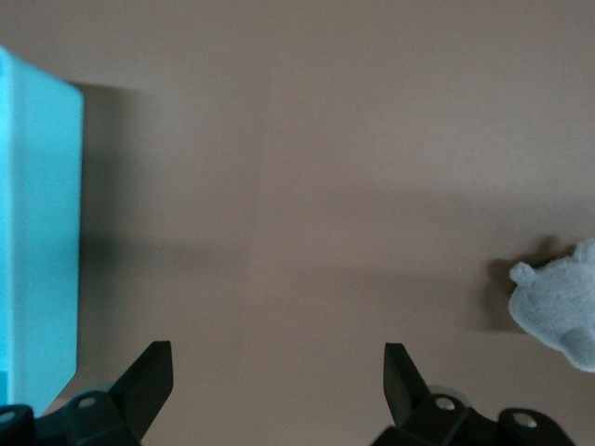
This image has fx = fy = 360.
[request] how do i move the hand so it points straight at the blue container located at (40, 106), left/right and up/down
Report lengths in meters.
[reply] The move is 0.191 m to the left and 0.145 m up.
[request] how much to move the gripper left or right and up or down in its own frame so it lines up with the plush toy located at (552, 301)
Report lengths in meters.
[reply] To center the plush toy located at (552, 301) on the tool axis, the gripper moves 0.248 m to the right and 0.023 m down.
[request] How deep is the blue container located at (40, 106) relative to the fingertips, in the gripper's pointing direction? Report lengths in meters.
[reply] Something like 0.124 m.
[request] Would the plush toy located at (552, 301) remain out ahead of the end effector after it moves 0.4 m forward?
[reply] no
